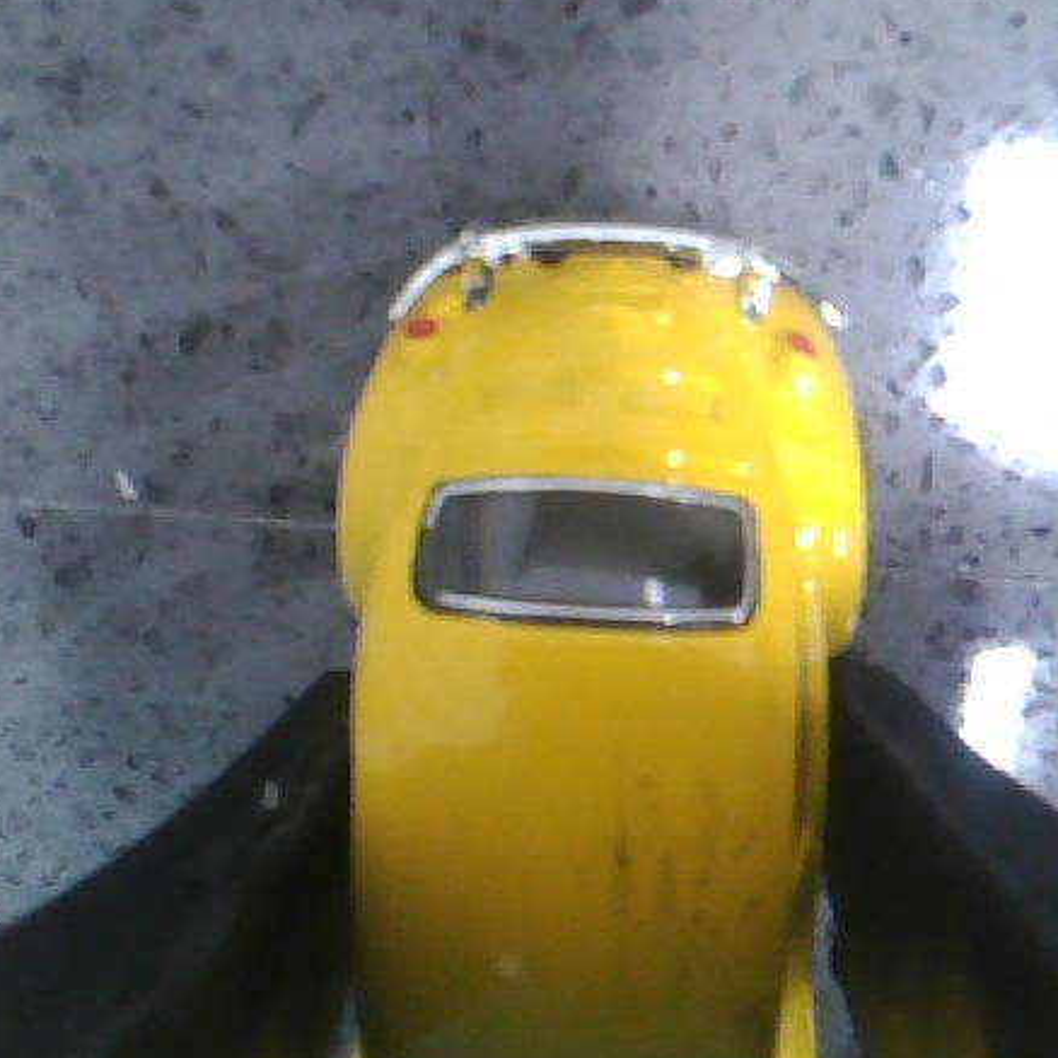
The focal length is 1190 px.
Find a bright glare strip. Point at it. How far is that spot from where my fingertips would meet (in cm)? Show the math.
Where the fingertips would meet: at (596, 817), depth ≈ 11.6 cm
Bright glare strip: at (1030, 247), depth ≈ 11.0 cm
Forward = object depth − fingertip depth = 11.0 − 11.6 = -0.6 cm
Right of the fingertips ≈ 4.0 cm
Down from the fingertips ≈ -5.4 cm
Straight-line distance = √(forward² + right² + down²) = √((-0.6)² + 4.0² + (-5.4)²) = 6.7 cm
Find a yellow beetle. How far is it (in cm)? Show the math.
Location: (607, 501)
Edges: (356, 664), (824, 664)
Size in the image = 824 − 356 = 468 px
True size ≈ 3.6 cm
Depth = focal length × true size / size in the image = 1190 × 3.6 / 468 = 9.2 cm
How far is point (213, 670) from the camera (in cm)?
12.9
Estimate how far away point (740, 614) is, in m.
0.088
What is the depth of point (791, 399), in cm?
9.7
